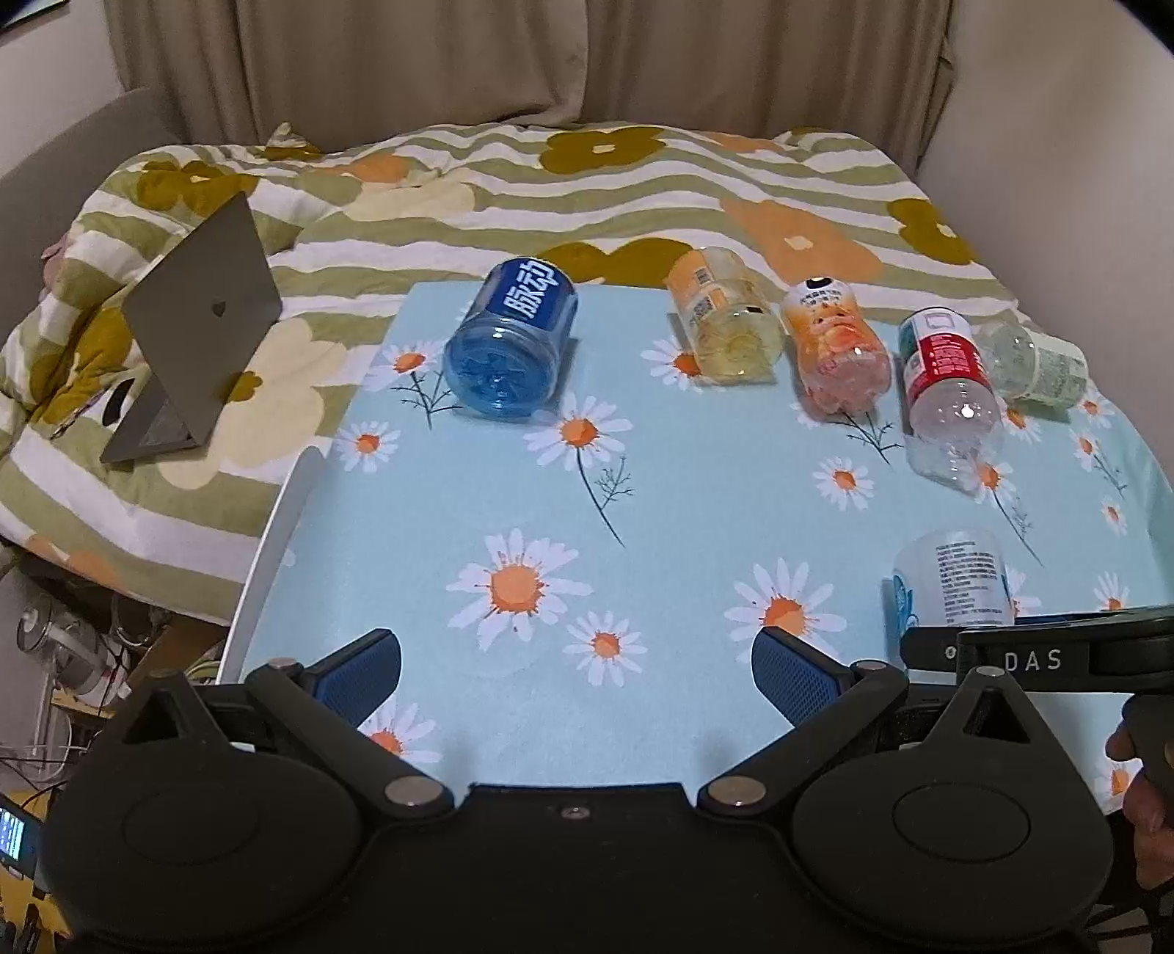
* **the blue cup @ (x=511, y=342) aperture needed (millimeters):** 63
* **closest to lens, the white cup @ (x=952, y=580) or the laptop:** white cup
